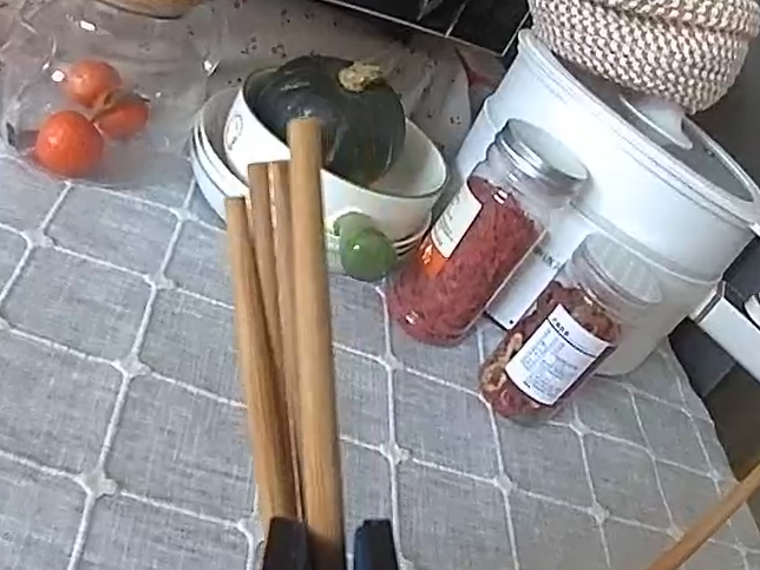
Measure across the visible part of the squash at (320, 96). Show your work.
True size ≈ 9.5 cm
Opposite edges: (276, 67), (401, 150)
Size in pixels = √((401 - 276)² + (150 - 67)²) = 150 px
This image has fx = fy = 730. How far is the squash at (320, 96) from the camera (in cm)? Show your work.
Distance from the camera = focal length · true size / size in pixels = 730 · 9.5 / 150 = 46.2 cm
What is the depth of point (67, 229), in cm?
38.4
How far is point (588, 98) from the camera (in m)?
0.403
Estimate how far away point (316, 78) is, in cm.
42.8
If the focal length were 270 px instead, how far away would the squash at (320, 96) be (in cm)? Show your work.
Distance from the camera = focal length · true size / size in pixels = 270 · 9.5 / 150 = 17.1 cm
